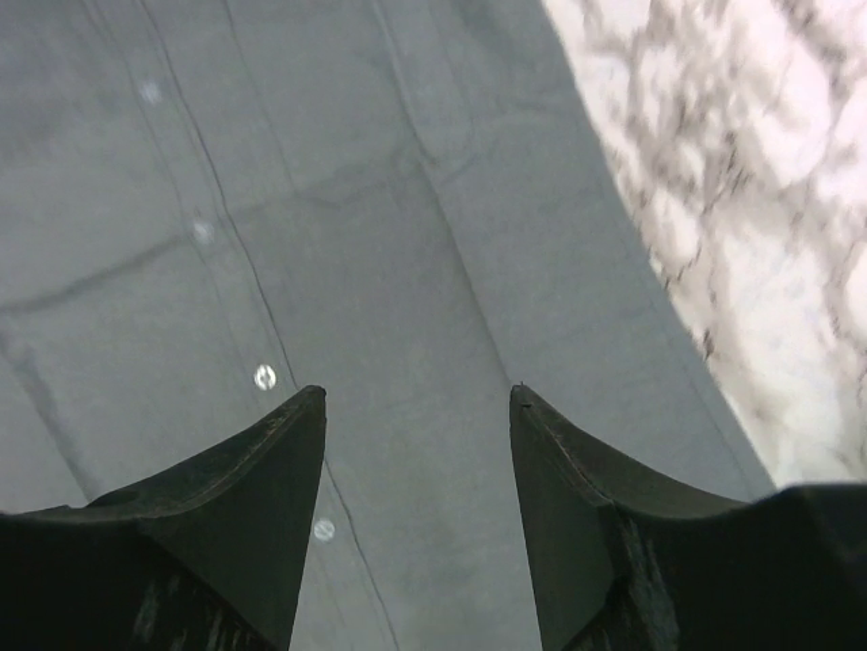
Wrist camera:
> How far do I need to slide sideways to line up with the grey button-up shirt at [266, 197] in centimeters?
It's 8.8 cm to the left.
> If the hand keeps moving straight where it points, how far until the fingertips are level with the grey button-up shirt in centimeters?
Close to 16.5 cm.
